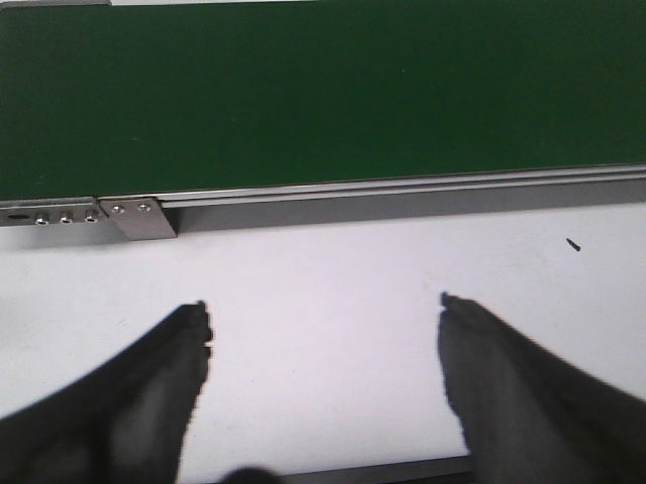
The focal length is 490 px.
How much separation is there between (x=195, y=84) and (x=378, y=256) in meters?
0.177

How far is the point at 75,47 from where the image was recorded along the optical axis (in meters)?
0.339

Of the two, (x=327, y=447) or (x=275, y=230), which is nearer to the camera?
(x=327, y=447)

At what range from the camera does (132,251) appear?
1.180 ft

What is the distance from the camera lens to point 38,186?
30.1cm

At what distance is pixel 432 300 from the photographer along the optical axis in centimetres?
35.8

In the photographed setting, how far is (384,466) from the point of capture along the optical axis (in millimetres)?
316

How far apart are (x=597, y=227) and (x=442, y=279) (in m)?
0.132

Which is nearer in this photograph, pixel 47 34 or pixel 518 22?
pixel 47 34

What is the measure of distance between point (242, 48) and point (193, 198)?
0.115m

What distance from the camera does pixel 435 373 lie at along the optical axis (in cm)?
33.9

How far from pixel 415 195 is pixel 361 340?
4.80 inches

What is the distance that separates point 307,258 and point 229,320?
70 millimetres

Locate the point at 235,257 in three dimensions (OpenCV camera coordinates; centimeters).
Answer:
(-6.5, 2.8, 36.2)

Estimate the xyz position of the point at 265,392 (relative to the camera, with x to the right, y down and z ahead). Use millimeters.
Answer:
(-38, 115, 329)

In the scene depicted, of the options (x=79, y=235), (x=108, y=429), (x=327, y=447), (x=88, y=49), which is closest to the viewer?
(x=108, y=429)

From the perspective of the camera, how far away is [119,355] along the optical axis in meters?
0.090

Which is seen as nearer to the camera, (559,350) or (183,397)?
(183,397)

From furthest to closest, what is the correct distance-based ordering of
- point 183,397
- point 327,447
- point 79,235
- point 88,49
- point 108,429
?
point 79,235
point 88,49
point 327,447
point 183,397
point 108,429

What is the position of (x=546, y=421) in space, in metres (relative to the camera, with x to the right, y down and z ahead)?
(0.034, 0.031, 0.077)

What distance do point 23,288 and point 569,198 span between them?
0.411 metres

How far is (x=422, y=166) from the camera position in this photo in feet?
1.055

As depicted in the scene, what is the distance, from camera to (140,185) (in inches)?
12.01
